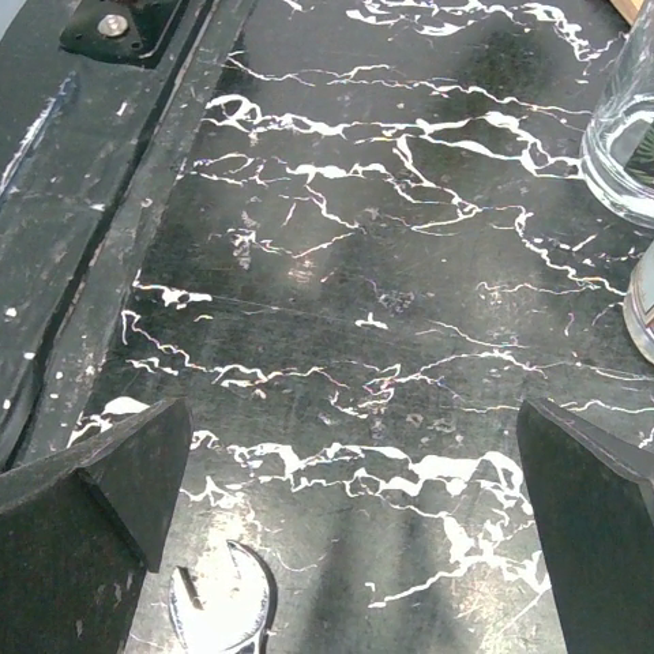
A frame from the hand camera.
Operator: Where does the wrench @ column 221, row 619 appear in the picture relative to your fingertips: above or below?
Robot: below
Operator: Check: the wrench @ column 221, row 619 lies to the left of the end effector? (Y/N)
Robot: Y
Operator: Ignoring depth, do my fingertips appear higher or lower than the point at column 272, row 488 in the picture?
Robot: higher
